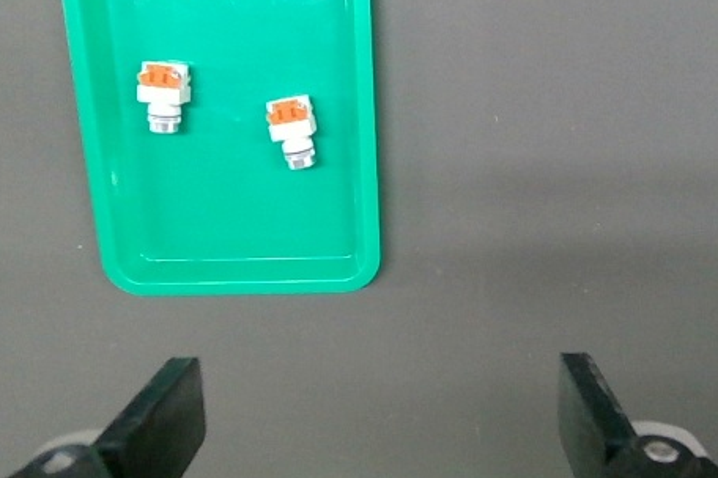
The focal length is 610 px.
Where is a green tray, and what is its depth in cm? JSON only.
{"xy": [202, 209], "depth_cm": 59.0}
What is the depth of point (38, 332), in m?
0.622
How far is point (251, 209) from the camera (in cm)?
59.0
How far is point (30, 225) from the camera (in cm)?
59.6
